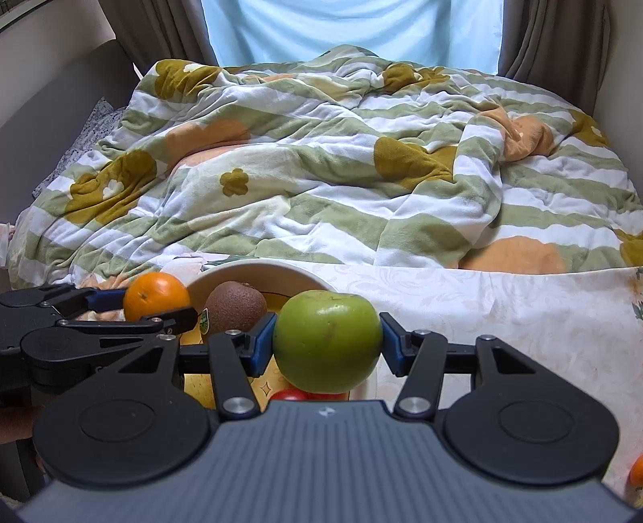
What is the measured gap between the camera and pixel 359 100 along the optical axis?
0.798 metres

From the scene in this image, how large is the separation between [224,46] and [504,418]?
1577 millimetres

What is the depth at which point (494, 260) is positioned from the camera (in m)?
0.417

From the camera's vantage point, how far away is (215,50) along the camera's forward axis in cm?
114.9

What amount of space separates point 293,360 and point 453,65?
55.12 inches

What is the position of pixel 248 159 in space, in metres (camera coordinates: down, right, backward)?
(-0.189, -0.165, -0.615)

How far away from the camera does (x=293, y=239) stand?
52.7cm

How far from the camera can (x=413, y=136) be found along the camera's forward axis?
0.675m

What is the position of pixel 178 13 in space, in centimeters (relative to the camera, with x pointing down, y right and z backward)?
(-97.5, -61.1, -84.8)

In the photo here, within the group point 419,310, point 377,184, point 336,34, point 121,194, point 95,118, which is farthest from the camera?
point 336,34

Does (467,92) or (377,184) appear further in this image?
(467,92)

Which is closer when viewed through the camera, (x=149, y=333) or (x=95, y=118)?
(x=149, y=333)

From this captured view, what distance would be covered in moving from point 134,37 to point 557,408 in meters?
1.633

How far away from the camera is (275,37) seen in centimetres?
110.2

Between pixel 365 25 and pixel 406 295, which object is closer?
pixel 406 295

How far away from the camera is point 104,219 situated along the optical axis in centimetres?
64.5

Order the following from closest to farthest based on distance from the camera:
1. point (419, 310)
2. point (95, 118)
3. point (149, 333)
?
1. point (149, 333)
2. point (419, 310)
3. point (95, 118)

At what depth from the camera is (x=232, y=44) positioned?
1144 millimetres

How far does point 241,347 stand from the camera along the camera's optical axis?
9.7 centimetres

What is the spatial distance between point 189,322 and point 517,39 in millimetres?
1338

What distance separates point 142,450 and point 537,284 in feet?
1.054

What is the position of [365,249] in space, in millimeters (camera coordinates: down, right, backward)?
(3, 67, -489)

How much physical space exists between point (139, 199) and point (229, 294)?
2.163 feet
